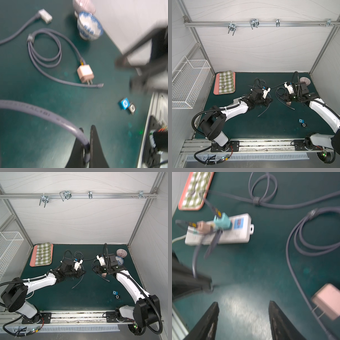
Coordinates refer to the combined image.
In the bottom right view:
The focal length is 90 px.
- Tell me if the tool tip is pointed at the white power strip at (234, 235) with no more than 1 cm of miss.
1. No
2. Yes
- 1
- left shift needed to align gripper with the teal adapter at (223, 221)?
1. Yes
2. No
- 1
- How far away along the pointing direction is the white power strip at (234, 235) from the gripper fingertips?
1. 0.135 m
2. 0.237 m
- 2
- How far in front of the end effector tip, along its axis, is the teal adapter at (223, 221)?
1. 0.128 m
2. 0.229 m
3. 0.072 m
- 2
